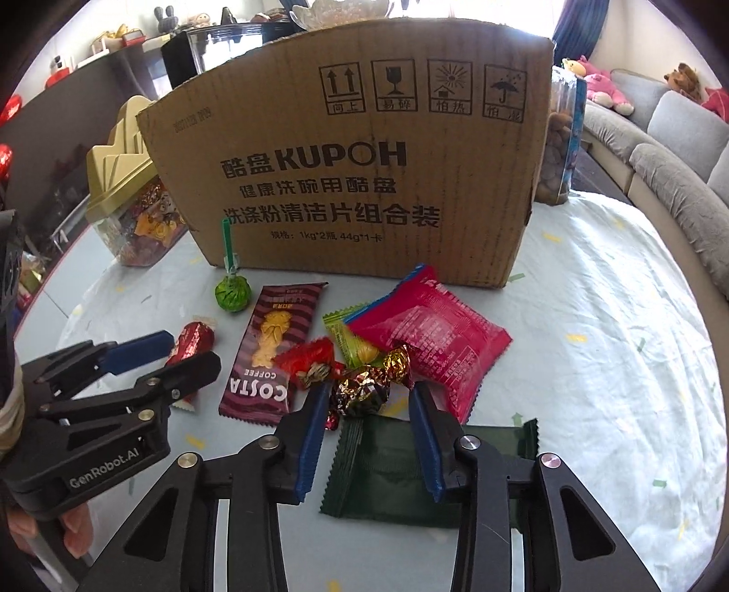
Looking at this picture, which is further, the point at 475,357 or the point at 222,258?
the point at 222,258

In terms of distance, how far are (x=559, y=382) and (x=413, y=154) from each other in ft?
0.452

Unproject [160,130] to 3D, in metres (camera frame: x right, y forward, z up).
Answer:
(-0.127, 0.107, 0.111)

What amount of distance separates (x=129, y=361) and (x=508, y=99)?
9.37 inches

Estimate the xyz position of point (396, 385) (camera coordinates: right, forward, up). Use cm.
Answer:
(1.4, 13.8, -3.6)

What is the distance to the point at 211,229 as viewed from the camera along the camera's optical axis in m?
0.175

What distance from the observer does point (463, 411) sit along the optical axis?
0.386 feet

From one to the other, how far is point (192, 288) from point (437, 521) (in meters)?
0.241

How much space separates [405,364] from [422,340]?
0.013m

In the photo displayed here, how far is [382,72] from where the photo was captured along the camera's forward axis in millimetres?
78

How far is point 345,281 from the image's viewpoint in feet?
0.608

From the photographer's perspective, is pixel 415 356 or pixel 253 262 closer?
pixel 415 356

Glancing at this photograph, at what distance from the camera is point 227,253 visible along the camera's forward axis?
146 mm

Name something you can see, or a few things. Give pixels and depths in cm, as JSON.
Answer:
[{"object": "cardboard box", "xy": [365, 182], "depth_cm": 12.5}, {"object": "dark green packet", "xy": [401, 469], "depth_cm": 10.5}, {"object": "magenta packet", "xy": [433, 346], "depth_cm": 11.9}, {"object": "foil-wrapped chocolate", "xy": [360, 392], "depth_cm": 11.7}]

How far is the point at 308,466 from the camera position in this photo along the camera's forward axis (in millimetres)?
73

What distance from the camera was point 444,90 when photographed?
8.0cm

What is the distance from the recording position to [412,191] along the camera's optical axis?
0.405 ft

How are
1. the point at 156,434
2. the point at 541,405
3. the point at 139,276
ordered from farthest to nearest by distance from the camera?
the point at 139,276 → the point at 541,405 → the point at 156,434
